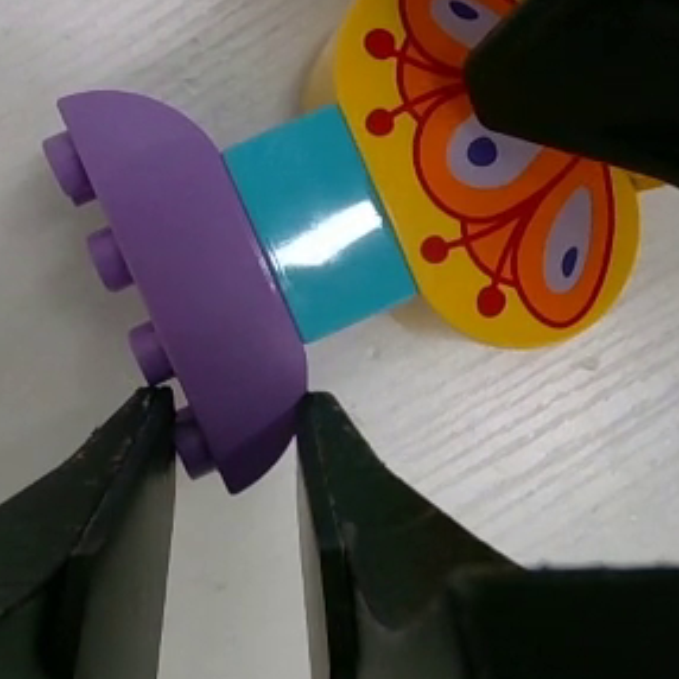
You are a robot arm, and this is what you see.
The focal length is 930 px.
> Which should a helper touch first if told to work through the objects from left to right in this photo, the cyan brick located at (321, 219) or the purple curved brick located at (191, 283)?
The purple curved brick.
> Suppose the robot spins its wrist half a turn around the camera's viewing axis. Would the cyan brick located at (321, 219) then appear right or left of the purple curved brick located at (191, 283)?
Left.
